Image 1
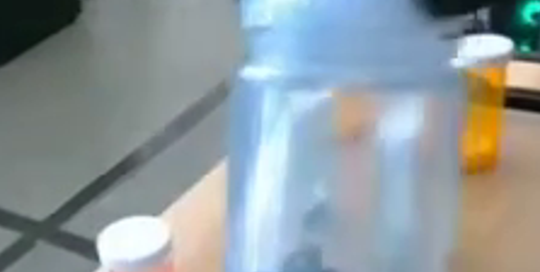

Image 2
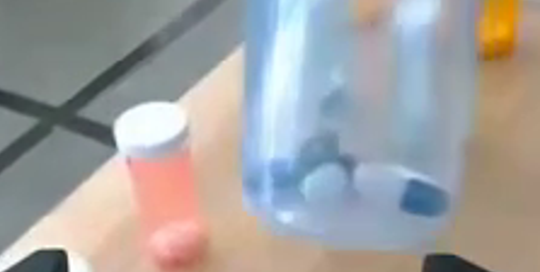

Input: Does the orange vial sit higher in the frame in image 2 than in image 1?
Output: Yes.
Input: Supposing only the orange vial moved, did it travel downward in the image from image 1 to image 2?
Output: No.
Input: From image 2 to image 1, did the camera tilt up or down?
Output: Up.
